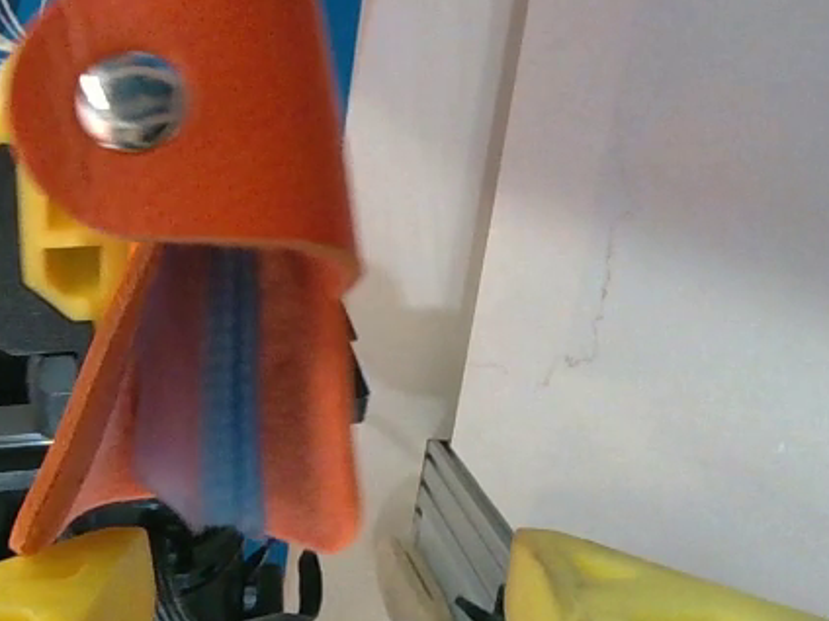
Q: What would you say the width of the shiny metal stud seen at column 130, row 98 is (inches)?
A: 0.4
